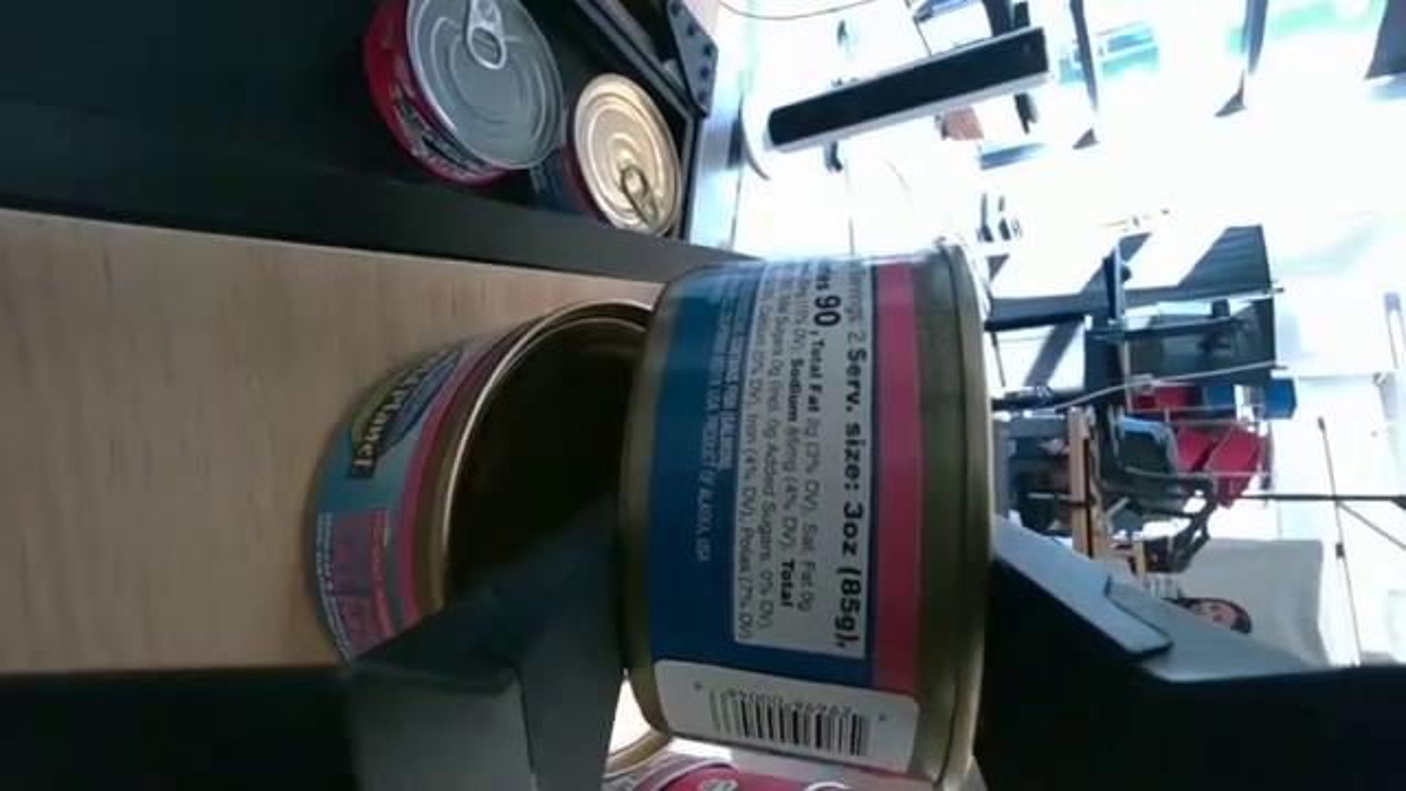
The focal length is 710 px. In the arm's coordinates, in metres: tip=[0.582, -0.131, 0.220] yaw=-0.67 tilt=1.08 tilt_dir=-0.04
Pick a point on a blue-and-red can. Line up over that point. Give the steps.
Blue-and-red can: pixel (802, 460)
Spot straight below the gripper: (464, 519)
Error right in the image: about -0.024 m (as if seen from straight overhead; perspective puts the point's pixel right of the landing spot)
Error up in the image: about 0.006 m
Image right, in the arm's axes = (cos(yaw), sin(yaw)) = (cos(-0.67), sin(-0.67)) = (0.784, -0.621)
Image up, in the arm's axes = (-sin(yaw), cos(yaw)) = (0.621, 0.784)
Move = error right * image right + error up * image up = -0.024 * (0.784, -0.621) + 0.006 * (0.621, 0.784) = (-0.015, 0.020) m
Target = tip + move = (0.582, -0.131) + (-0.015, 0.020) = (0.567, -0.111) m
Length of the move = sqrt((-0.015)^2 + 0.020^2) = 0.025 m
Lined up to begin with (within 0.02 m)? 0.025 >= 0.02, so no
